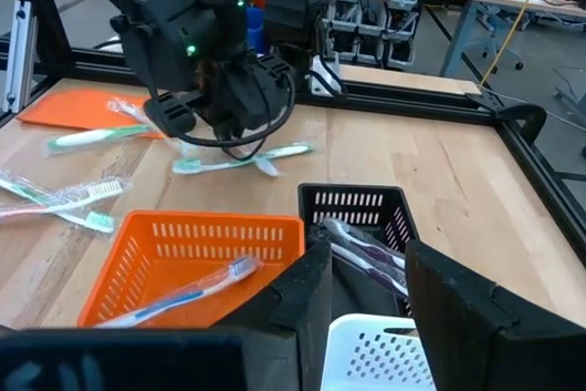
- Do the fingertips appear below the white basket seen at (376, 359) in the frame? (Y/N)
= N
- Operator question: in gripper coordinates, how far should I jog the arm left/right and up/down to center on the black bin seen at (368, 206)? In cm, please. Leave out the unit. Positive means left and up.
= -2.9, -9.4
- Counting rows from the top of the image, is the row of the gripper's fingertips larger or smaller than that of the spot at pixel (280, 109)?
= larger
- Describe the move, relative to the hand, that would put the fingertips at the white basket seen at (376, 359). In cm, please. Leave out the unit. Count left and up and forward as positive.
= -1.9, -13.5, +9.1
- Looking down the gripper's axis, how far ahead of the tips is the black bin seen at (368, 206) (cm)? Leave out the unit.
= 26.4
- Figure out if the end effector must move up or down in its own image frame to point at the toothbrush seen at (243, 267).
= down
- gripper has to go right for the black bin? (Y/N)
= Y
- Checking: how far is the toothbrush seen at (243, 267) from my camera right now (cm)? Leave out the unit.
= 32.5
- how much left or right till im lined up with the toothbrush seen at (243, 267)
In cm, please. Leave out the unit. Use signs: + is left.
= +9.1
